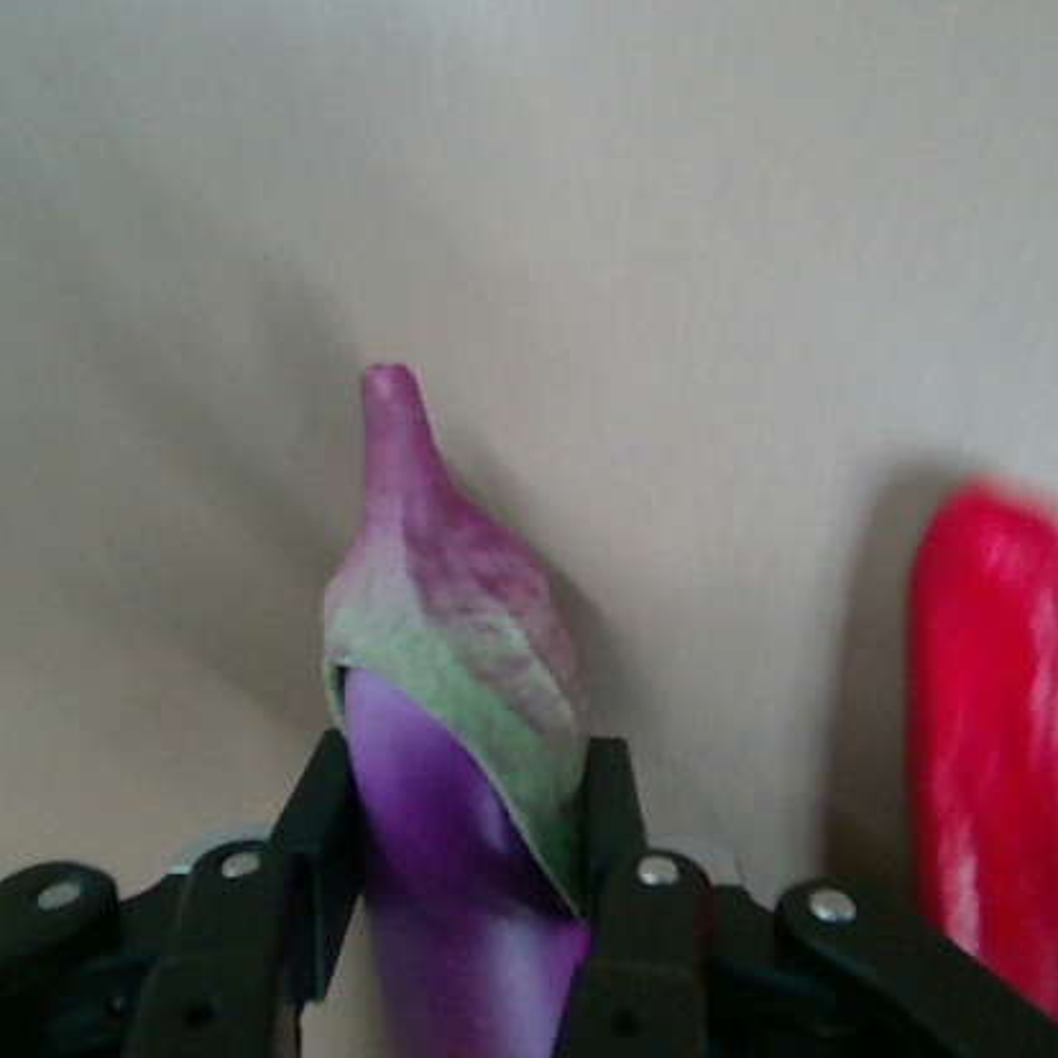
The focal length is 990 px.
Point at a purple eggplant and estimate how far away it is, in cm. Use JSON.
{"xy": [453, 673], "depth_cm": 12.3}
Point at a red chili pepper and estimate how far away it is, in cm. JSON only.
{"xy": [1026, 854], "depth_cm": 14.8}
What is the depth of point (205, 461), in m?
0.172
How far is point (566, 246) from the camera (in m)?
0.163
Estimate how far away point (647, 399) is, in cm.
16.6
